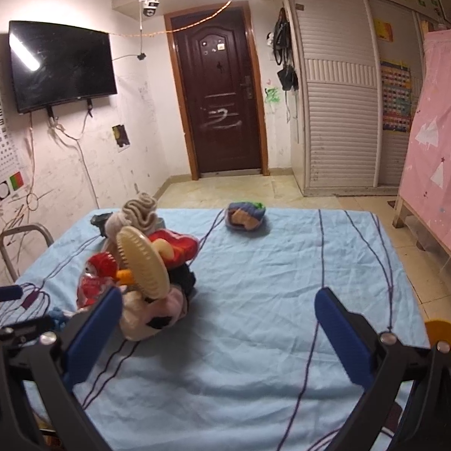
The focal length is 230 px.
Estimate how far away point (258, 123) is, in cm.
231.5
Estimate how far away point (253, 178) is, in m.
2.52
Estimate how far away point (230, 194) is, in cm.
224.4
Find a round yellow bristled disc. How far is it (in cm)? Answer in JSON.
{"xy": [145, 263], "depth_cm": 15.0}
